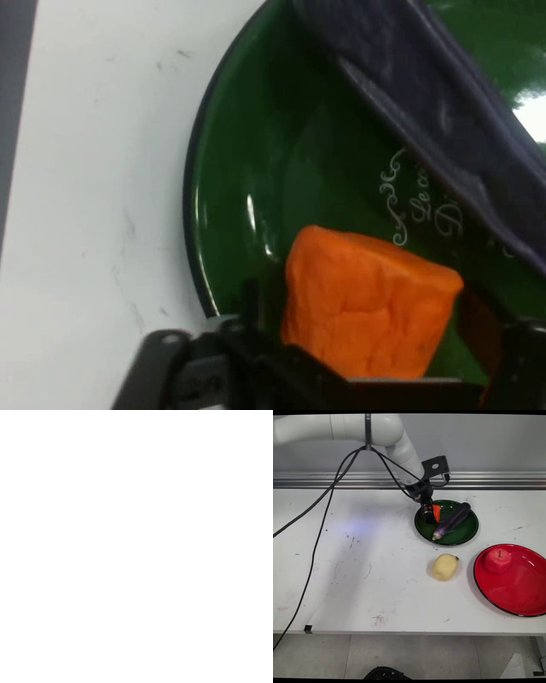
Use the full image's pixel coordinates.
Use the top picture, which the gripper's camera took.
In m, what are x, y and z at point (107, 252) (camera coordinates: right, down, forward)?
(-0.080, 0.023, 0.249)

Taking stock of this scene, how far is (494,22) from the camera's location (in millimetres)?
228

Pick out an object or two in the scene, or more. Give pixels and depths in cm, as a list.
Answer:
- orange block [366,302]: 17.4 cm

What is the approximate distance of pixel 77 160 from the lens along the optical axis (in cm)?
25.8

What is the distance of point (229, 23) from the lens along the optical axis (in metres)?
0.26

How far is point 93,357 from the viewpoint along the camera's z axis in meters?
0.24

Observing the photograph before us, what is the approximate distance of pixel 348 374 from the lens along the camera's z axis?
176mm

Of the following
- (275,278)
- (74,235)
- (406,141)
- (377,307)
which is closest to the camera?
(377,307)

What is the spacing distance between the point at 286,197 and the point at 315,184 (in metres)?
0.01

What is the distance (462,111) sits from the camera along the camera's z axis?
0.612 feet

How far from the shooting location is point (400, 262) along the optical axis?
174 millimetres

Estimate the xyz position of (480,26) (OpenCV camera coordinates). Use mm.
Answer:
(91, -78, 229)

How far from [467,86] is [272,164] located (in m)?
0.09

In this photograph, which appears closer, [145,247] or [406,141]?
[406,141]

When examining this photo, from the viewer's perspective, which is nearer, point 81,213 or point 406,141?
point 406,141

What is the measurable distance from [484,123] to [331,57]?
0.06 metres

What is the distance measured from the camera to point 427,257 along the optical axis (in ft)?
0.74

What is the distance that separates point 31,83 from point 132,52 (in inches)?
2.19
